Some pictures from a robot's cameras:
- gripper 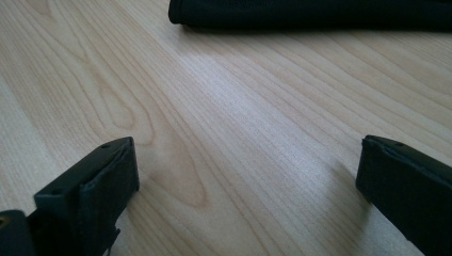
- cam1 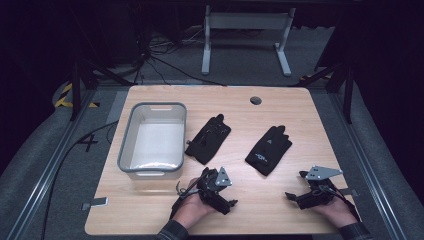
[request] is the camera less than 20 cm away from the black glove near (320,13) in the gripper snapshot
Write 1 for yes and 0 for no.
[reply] 1
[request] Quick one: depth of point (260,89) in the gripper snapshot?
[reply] 12 cm
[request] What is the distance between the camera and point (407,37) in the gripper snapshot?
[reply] 14 cm
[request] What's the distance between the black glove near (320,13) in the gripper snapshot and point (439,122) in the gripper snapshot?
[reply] 8 cm
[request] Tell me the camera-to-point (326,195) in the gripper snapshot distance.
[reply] 10 cm
